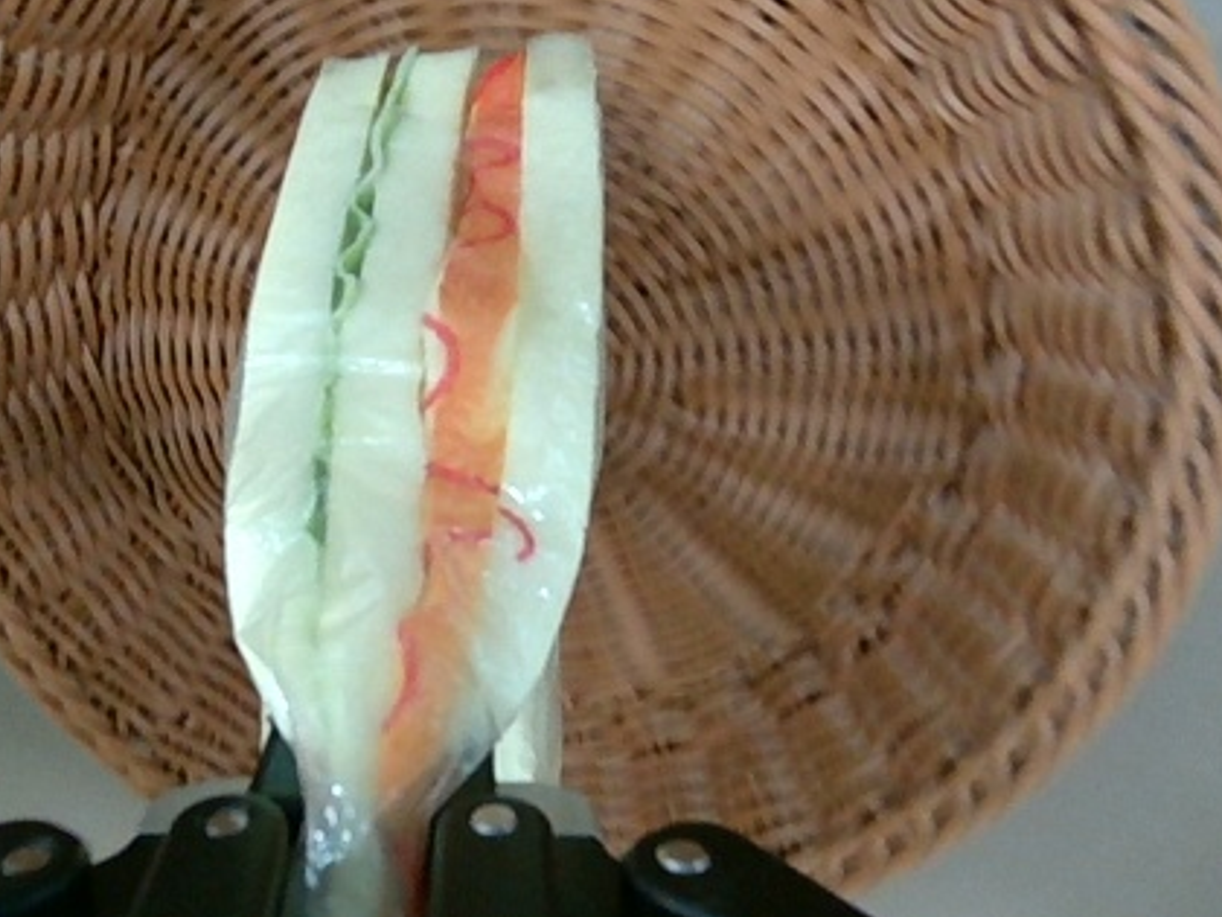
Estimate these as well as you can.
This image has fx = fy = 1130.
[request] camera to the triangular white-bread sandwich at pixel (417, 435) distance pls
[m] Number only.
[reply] 0.150
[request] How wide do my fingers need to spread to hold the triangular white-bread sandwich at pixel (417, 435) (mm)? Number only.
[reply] 49
